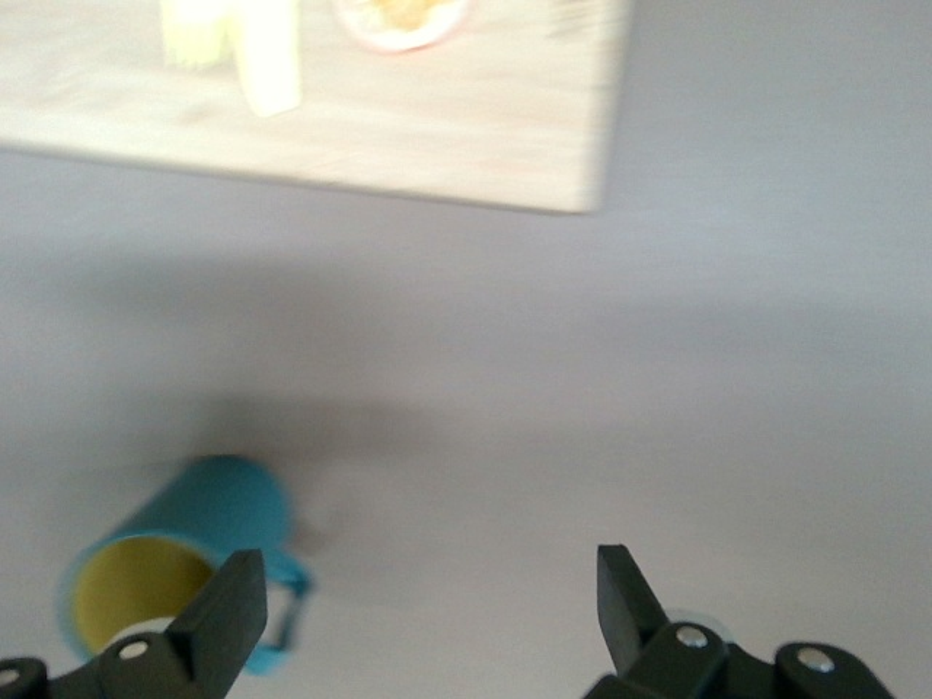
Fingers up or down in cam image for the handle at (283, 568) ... down
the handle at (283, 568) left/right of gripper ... left
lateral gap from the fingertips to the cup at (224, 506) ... 11.5 cm to the left
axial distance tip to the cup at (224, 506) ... 12.4 cm
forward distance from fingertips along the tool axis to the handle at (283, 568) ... 16.8 cm
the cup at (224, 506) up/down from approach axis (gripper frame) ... 3.4 cm down
